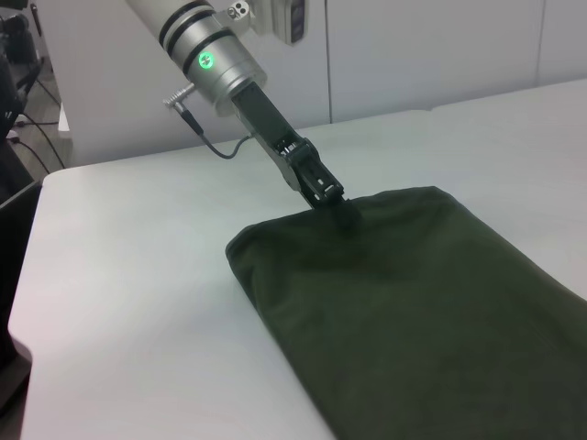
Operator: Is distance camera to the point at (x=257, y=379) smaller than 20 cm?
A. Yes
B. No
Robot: B.
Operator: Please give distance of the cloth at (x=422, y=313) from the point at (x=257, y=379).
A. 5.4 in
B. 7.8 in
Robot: A.
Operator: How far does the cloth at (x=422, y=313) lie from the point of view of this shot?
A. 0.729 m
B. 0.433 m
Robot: B.
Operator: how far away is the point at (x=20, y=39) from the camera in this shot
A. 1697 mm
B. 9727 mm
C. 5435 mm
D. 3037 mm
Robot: A.
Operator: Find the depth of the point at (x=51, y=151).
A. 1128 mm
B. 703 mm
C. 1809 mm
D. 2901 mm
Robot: C.
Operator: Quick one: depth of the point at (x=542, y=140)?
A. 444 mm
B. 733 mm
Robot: B.
